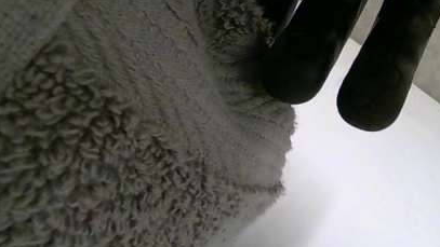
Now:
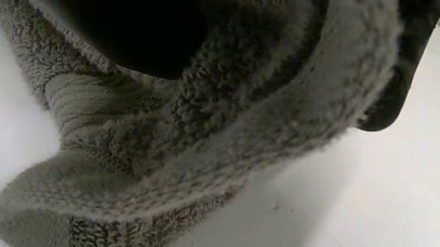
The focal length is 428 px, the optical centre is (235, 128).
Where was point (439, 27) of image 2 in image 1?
[415, 86]
